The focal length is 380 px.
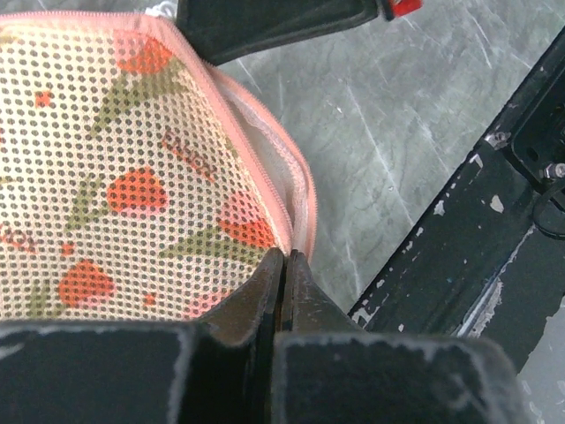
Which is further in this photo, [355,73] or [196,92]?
[355,73]

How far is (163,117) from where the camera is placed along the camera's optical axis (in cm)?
14.2

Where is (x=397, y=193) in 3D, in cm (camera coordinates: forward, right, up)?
(22.6, 7.0, 1.1)

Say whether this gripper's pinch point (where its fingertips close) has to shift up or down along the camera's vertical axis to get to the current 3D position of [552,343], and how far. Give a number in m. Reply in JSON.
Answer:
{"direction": "down", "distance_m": 0.068}

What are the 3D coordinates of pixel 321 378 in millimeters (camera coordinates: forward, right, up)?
(31, 3, -14)

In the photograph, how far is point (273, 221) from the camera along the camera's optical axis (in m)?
0.144

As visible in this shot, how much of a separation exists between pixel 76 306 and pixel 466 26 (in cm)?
26.9

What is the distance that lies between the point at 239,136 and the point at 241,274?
53mm

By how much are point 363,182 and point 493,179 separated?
9.1cm

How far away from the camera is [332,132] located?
22.0 cm

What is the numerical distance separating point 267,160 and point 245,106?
2.3cm

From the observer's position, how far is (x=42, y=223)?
0.145m

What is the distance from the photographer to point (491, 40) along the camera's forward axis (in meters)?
0.242

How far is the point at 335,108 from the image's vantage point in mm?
220

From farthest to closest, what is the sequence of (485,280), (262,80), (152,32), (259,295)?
(485,280), (262,80), (152,32), (259,295)

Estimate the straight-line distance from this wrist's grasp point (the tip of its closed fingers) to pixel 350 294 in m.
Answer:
0.084

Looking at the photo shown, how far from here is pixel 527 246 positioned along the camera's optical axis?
238 millimetres

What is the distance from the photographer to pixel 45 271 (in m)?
0.149

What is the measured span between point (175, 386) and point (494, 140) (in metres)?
0.262

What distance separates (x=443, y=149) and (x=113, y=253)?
7.62 inches

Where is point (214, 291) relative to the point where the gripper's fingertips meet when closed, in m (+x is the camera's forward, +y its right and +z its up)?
(0.002, -0.030, -0.013)

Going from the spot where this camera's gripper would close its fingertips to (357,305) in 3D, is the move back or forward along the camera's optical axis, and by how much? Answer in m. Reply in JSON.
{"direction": "forward", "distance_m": 0.070}

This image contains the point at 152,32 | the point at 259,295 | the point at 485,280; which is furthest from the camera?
the point at 485,280

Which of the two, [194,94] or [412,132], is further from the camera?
[412,132]

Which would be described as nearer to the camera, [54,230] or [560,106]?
[54,230]

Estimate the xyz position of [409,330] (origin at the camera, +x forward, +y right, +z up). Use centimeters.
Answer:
(22.3, 7.6, -7.1)

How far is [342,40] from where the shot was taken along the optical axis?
22.3cm
